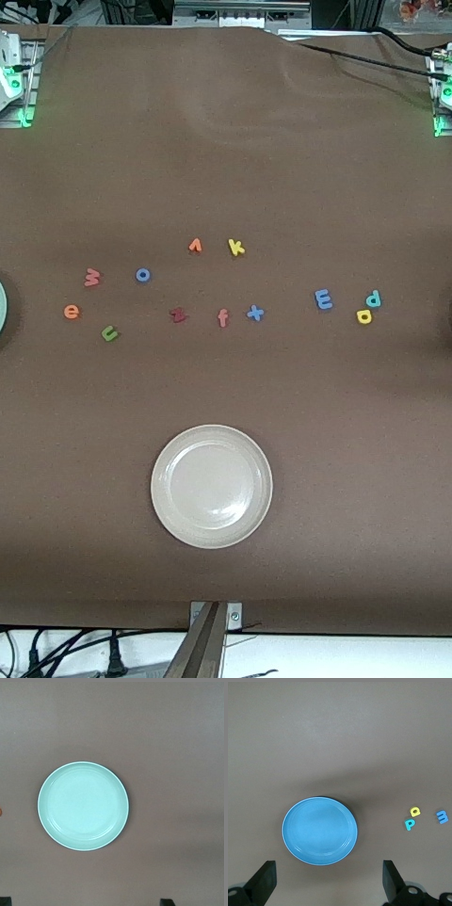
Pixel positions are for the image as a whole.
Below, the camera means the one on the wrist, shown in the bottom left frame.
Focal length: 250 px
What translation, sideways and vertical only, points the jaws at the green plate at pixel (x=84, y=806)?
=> 3.2 cm to the left, then 2.9 cm up
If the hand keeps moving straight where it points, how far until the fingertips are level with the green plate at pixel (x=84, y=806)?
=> Roughly 40.6 cm
